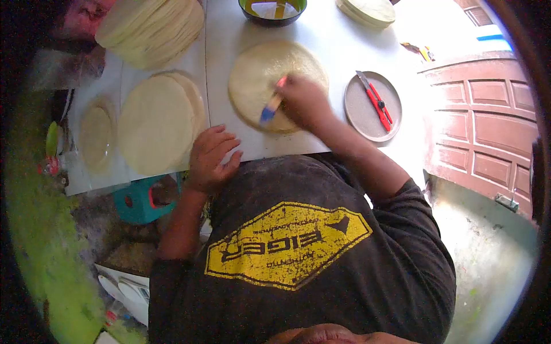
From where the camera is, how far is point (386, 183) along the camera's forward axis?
0.882ft

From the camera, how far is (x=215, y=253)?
21.7cm

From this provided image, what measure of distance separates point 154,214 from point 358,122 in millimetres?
535

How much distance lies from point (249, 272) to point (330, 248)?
102 mm

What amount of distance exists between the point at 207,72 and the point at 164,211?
339 mm

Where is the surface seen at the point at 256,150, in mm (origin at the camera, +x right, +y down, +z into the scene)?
(-45, -71, 403)

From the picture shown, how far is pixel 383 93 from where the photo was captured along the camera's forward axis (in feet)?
1.209

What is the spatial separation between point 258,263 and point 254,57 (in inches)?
17.04

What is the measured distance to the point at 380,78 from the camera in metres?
0.361

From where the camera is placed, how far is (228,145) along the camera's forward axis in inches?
12.18

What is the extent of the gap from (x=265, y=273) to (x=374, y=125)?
426mm

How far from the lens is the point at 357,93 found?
371 mm

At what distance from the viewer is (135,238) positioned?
340 millimetres

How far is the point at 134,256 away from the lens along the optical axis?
35.2 centimetres

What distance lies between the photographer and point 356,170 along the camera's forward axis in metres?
0.299

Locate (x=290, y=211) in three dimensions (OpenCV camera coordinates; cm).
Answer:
(2.2, 4.3, 25.3)

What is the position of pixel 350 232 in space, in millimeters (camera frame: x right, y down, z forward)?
(98, 67, 210)
